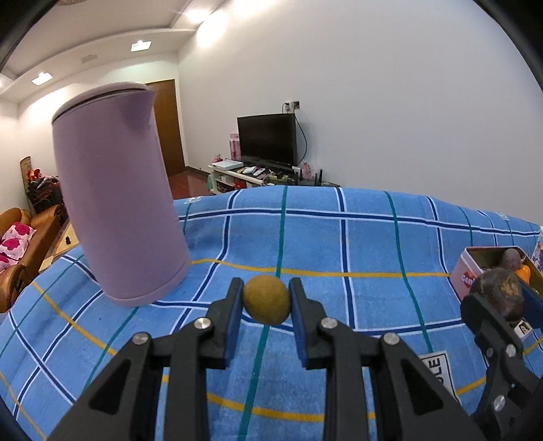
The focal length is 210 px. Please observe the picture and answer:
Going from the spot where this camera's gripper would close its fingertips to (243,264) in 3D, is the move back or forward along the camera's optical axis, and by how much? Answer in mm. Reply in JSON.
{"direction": "forward", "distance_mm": 117}

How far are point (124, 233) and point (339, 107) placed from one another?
150.1cm

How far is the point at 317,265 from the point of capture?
0.233m

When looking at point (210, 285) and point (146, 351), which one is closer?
point (146, 351)

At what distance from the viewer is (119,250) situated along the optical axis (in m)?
0.165

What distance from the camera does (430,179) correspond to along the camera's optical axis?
909 millimetres

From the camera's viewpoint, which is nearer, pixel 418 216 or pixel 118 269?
pixel 118 269

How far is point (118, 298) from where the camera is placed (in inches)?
7.23

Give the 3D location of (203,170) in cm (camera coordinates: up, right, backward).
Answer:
(109.1, -109.9, -341.8)

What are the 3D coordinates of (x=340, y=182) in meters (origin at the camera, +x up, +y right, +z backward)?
(0.371, 0.561, -1.454)

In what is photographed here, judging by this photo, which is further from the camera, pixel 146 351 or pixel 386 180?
pixel 386 180

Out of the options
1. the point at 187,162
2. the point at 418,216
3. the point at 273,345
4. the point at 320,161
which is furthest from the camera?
the point at 187,162

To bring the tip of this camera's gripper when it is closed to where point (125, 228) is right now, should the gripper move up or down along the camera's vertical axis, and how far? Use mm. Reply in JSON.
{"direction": "up", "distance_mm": 39}

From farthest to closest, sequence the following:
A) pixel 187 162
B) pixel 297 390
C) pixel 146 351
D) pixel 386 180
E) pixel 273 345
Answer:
pixel 187 162
pixel 386 180
pixel 273 345
pixel 297 390
pixel 146 351

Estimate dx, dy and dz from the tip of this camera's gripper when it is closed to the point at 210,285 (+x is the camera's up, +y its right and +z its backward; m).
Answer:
(-0.021, -0.059, -0.079)

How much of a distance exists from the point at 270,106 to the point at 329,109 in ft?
2.150

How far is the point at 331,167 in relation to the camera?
1.475 metres

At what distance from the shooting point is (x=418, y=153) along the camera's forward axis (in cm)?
90.9

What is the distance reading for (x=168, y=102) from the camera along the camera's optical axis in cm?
320.3

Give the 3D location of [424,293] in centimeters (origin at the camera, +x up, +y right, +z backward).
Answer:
(-7.0, 18.0, -17.8)

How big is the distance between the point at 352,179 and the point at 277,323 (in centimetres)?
146.3

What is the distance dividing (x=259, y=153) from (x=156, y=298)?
1.845 m

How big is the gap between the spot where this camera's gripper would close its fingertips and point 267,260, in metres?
0.115

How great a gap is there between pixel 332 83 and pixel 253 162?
3.575 feet

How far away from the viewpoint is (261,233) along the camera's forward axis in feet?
0.860

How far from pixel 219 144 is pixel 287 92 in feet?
4.693

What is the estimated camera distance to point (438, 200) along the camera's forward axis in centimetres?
24.7
